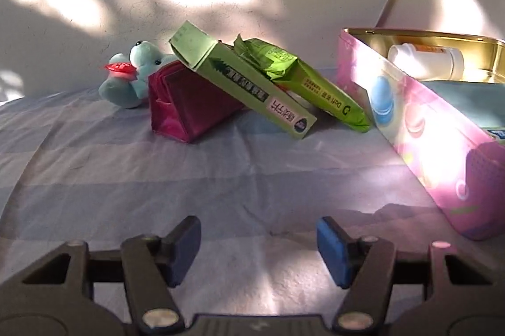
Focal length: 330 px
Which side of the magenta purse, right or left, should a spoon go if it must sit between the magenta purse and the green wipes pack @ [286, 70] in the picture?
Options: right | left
right
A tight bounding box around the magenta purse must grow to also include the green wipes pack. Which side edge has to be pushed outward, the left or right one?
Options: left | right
right
